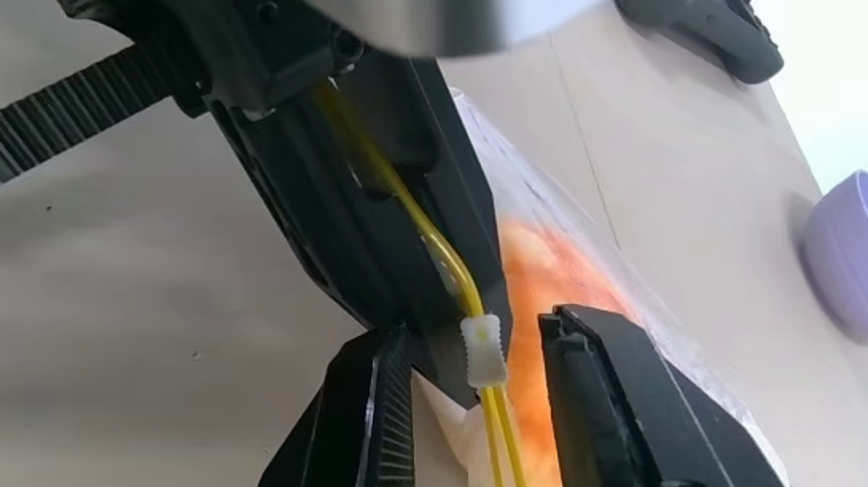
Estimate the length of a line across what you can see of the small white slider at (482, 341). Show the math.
Actual size ≈ 1.2 cm
Edges: (479, 315), (488, 387)
Apparent size = √((488 - 479)² + (387 - 315)²) = 73 px
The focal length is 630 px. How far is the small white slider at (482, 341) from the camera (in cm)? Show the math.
Depth = focal length × actual size / apparent size = 630 × 1.2 / 73 = 10.4 cm
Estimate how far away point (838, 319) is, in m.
0.392
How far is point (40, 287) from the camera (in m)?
0.109
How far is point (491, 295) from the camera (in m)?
0.111
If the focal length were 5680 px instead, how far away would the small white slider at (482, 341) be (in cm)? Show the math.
Depth = focal length × actual size / apparent size = 5680 × 1.2 / 73 = 93.4 cm
